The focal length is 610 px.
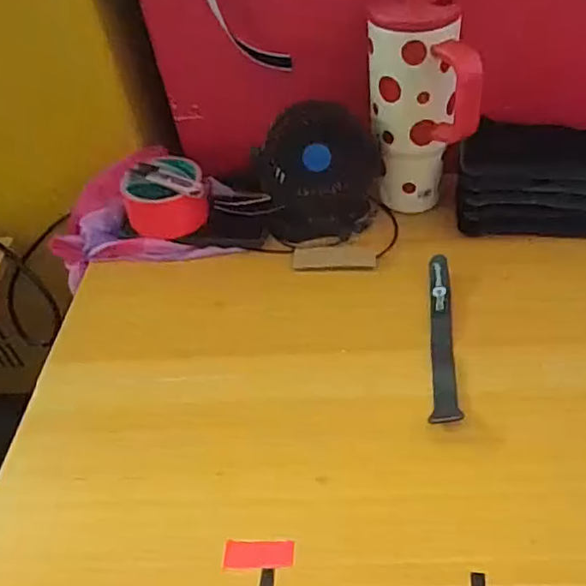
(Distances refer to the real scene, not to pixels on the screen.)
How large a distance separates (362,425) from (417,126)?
0.996 ft

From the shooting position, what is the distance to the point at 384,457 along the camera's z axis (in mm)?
472

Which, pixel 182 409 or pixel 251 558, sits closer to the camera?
pixel 251 558

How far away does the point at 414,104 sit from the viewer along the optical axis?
0.587 metres

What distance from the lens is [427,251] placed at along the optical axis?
63.6 cm

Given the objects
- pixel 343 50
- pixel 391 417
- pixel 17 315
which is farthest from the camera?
pixel 17 315

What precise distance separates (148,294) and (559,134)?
476mm

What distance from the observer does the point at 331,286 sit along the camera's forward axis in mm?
611

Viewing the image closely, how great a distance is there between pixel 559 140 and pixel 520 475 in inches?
15.75

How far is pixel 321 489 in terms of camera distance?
0.466 meters

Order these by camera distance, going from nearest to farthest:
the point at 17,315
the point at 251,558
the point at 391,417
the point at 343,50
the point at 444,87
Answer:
the point at 251,558
the point at 391,417
the point at 444,87
the point at 343,50
the point at 17,315

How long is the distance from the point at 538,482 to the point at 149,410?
309 mm

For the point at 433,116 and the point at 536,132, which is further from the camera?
the point at 536,132

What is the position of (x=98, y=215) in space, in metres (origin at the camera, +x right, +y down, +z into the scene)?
(-0.217, -0.087, 0.700)

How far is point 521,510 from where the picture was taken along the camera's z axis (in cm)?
42.2

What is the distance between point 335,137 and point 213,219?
168mm

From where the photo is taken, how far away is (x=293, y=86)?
0.665 meters

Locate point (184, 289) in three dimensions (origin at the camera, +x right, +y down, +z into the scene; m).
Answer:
(-0.111, -0.004, 0.633)

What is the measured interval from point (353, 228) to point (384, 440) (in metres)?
0.254

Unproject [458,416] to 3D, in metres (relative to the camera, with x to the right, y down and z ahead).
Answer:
(0.132, 0.098, 0.475)

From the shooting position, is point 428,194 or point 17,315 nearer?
point 428,194

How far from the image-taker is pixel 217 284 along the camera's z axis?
63.5 cm

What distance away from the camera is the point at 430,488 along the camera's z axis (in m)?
0.452
